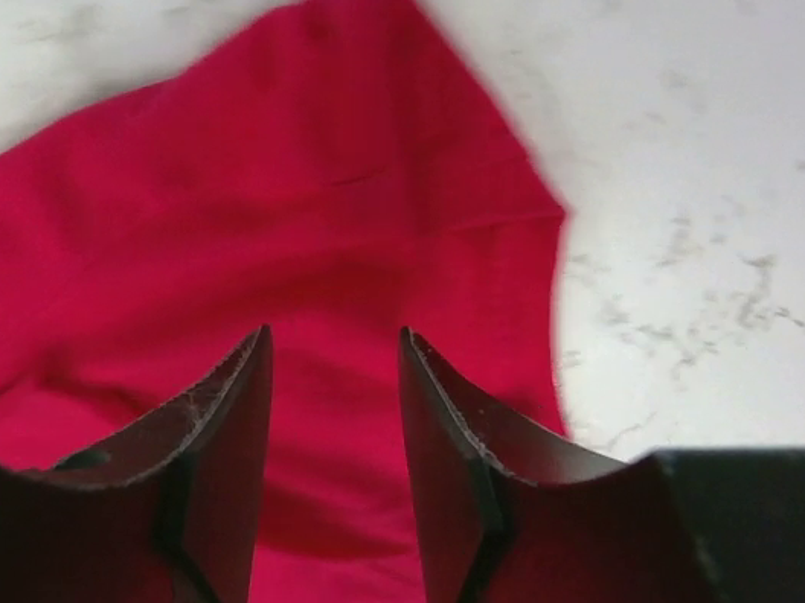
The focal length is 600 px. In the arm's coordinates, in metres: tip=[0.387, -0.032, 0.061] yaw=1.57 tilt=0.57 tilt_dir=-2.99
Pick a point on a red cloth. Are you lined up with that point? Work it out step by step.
Red cloth: at (323, 185)
Going straight down, the gripper lands at: (346, 286)
Offset right in the picture ≈ -0.007 m
Offset up in the picture ≈ 0.033 m
Picture right, in the arm's axes = (cos(yaw), sin(yaw)) = (cos(1.57), sin(1.57)) = (0.001, 1.000)
Picture up, in the arm's axes = (-sin(yaw), cos(yaw)) = (-1.000, 0.001)
Move = offset right * picture right + offset up * picture up = -0.007 * (0.001, 1.000) + 0.033 * (-1.000, 0.001) = (-0.033, -0.007) m
Goal = tip + move = (0.387, -0.032) + (-0.033, -0.007) = (0.354, -0.039) m
Length of the move = sqrt((-0.033)^2 + (-0.007)^2) = 0.034 m
Lined up (within 0.02 m)? 0.034 >= 0.02, so no
